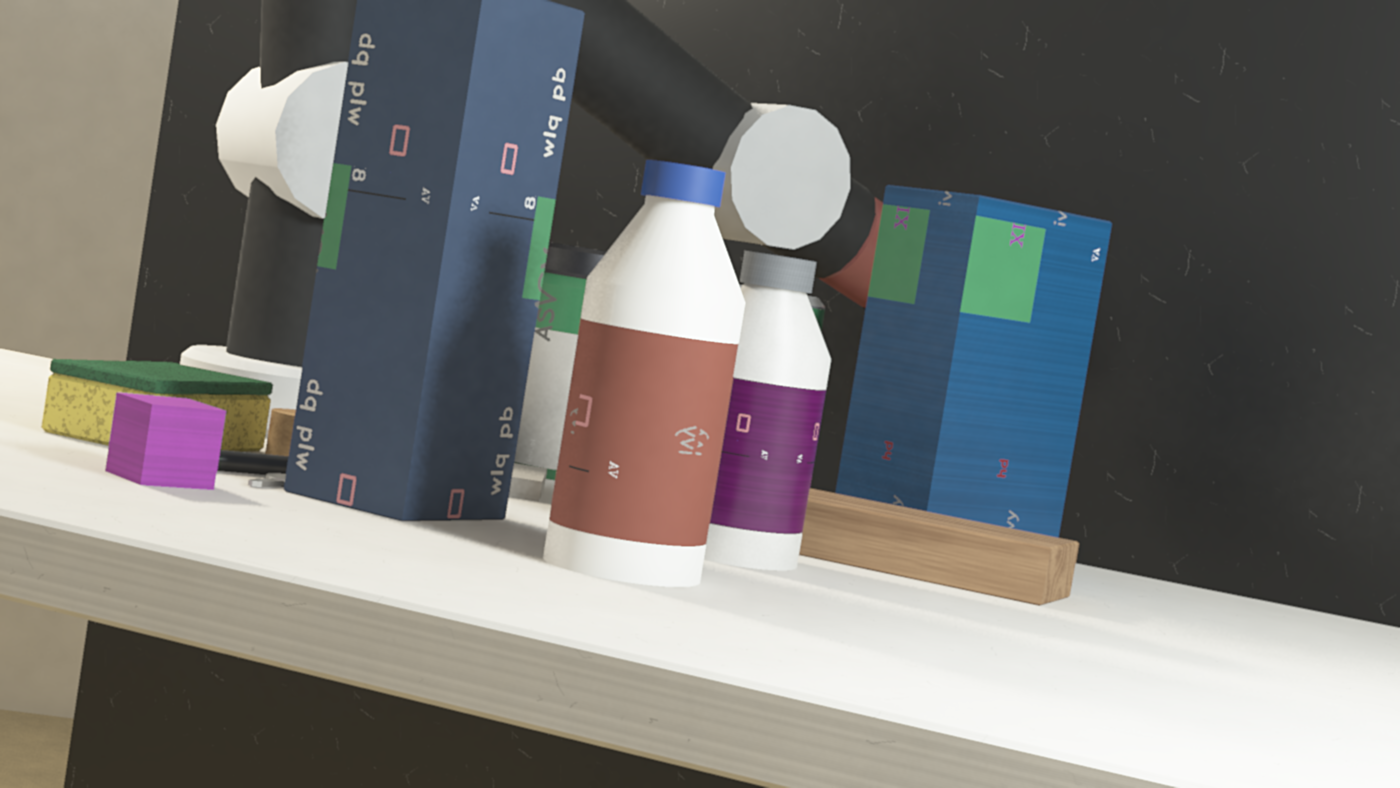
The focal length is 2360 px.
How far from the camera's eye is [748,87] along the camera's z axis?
160.0 cm

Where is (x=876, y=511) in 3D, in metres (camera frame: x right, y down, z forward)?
(0.076, 0.051, 1.016)

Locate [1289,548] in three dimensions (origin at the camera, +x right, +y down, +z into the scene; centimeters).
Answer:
(36.7, 9.6, 146.9)

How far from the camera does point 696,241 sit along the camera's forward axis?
86.6cm

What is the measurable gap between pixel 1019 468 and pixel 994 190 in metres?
0.475

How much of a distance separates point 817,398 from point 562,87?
0.165m

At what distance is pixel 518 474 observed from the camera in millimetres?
1081

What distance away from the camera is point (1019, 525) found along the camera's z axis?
110.1cm

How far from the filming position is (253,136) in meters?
1.168

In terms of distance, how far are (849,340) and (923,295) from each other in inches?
19.61

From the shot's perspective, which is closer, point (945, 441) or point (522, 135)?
point (522, 135)

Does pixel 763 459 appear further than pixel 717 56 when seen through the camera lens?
No

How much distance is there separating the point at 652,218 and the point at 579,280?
0.296 meters

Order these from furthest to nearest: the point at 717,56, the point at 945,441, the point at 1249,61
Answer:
the point at 717,56, the point at 1249,61, the point at 945,441

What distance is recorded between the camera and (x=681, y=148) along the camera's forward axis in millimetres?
1281

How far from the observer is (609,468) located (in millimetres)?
859

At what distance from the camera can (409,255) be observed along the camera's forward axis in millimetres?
928
